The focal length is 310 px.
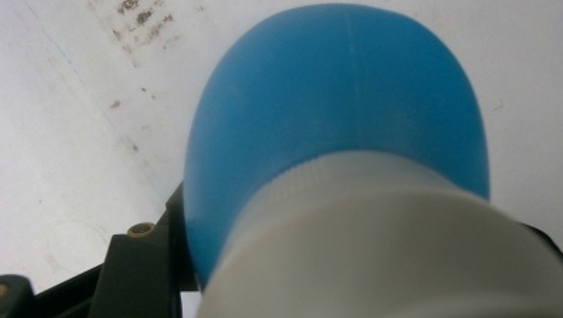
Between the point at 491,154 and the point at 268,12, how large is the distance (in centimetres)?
17.3

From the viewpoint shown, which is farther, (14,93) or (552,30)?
(14,93)

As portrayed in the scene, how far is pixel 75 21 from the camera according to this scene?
0.635 ft

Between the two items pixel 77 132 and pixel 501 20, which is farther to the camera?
pixel 77 132

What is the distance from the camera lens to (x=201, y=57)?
196 mm

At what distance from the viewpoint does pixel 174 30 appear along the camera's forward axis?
0.19 metres

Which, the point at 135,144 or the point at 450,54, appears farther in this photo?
the point at 135,144

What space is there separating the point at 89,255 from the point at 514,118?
0.32 metres

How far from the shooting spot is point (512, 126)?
19.9 cm

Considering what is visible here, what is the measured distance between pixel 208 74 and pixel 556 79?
0.714ft

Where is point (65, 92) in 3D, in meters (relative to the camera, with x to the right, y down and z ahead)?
(-0.146, -0.045, 0.206)

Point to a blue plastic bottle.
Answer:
(333, 112)

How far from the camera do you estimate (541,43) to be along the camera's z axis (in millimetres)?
186

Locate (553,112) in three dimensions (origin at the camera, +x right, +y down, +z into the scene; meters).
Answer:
(0.174, -0.030, 0.196)

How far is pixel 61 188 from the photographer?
0.23m

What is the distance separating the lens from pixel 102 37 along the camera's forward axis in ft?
0.64

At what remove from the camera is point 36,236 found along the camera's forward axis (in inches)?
9.35

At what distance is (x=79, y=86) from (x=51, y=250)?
0.14 metres
